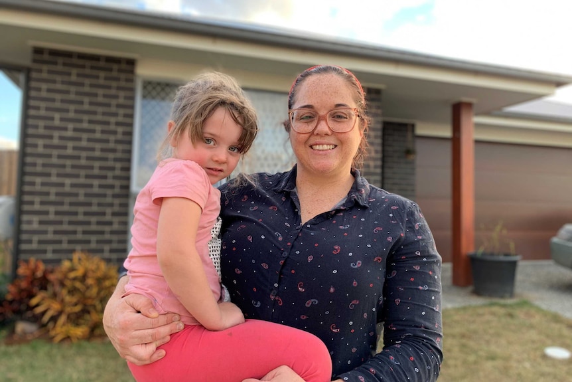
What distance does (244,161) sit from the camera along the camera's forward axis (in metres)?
1.60

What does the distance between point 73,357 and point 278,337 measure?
10.6ft

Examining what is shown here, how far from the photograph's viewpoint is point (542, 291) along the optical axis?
611cm

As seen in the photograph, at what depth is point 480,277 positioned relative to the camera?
5.66 meters

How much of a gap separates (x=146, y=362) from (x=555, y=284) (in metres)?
7.55

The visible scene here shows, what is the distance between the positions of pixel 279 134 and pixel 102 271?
8.64ft

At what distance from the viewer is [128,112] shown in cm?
449

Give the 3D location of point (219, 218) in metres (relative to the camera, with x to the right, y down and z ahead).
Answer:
(-0.24, 0.10, 1.40)

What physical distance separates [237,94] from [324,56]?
3.37m

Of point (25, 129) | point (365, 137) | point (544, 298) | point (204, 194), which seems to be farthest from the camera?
point (544, 298)

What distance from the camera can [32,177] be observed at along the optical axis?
421 centimetres

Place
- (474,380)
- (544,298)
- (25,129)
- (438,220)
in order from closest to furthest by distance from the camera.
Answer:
(474,380)
(25,129)
(544,298)
(438,220)

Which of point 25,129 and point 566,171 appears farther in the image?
point 566,171

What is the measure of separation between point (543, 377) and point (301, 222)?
334 centimetres

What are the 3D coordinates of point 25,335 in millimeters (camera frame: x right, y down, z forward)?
(-2585, 1436, 3826)

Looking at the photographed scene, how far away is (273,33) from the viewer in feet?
13.5

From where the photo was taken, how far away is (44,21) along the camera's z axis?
370 cm

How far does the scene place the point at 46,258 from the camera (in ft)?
14.0

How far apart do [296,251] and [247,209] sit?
26cm

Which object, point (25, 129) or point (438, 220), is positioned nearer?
point (25, 129)

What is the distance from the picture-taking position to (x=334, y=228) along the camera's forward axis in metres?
1.25

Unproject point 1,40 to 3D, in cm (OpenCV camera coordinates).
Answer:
(-308, -162, 417)

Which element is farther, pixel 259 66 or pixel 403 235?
pixel 259 66
